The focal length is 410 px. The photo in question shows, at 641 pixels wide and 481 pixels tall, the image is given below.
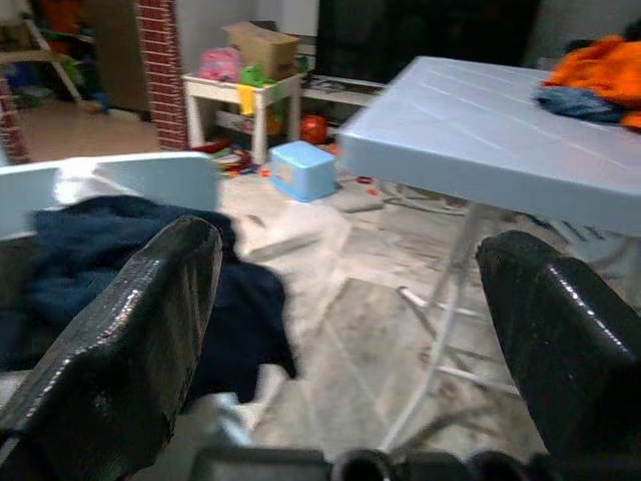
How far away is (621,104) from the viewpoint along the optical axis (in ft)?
1.722

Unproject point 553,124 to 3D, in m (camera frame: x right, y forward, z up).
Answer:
(0.281, 0.490, 0.134)

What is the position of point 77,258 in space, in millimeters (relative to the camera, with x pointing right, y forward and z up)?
(-207, 346, -19)

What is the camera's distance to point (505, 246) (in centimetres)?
9.2

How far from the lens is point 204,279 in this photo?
90 millimetres

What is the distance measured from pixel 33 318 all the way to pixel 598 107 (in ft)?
2.181

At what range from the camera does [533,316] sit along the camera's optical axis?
3.06 inches

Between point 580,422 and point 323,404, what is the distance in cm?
96.9

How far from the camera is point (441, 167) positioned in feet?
1.248

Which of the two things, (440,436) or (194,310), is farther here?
(440,436)

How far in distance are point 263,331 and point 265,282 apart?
1.72 inches

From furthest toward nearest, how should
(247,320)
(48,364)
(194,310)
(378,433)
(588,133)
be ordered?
(378,433), (588,133), (247,320), (194,310), (48,364)

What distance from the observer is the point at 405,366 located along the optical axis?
3.541ft

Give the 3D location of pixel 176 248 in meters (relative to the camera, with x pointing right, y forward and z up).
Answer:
(-0.028, 0.079, -0.002)

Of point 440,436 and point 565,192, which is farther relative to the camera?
point 440,436

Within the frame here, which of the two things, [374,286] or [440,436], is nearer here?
[440,436]

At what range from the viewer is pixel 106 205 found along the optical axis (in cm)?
43.5

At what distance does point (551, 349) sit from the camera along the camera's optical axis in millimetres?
72

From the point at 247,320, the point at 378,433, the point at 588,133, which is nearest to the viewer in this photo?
the point at 247,320

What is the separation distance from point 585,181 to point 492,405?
32.11 inches

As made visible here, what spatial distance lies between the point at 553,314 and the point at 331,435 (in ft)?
3.053

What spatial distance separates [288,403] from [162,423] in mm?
955

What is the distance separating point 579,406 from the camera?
6.6 centimetres
